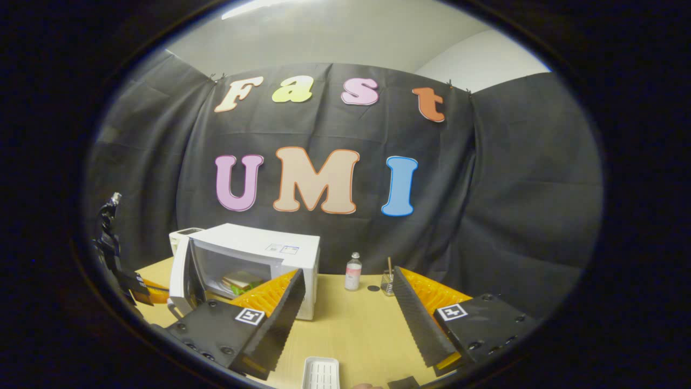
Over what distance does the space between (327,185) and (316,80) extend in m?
0.659

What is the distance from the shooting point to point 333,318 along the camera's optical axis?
1.440ft

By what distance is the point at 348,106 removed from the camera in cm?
74.2

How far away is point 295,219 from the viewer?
748mm

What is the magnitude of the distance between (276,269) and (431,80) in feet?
4.390

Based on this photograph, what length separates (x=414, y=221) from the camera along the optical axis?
79.8 centimetres

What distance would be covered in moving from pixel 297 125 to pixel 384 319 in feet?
3.182

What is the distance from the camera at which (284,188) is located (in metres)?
0.733

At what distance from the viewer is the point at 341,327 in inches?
15.56

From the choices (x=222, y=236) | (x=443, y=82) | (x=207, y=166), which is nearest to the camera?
(x=222, y=236)

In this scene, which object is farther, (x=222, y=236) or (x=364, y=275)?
(x=364, y=275)

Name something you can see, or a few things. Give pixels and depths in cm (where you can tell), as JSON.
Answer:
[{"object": "small bottle", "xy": [353, 272], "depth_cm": 63.2}, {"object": "glass jar", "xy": [387, 281]}, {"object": "sandwich", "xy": [242, 281], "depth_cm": 45.5}, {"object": "door", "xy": [180, 275]}, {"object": "microwave", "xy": [259, 249], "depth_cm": 43.4}]

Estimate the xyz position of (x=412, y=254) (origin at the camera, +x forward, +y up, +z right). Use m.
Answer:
(0.819, -0.334, 0.343)

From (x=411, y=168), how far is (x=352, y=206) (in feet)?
1.145

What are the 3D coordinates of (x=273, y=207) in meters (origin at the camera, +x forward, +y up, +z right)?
(0.732, -0.047, -0.333)

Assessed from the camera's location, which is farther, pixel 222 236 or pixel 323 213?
pixel 323 213

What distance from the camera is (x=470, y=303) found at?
62mm

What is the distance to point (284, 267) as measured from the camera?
0.374 meters
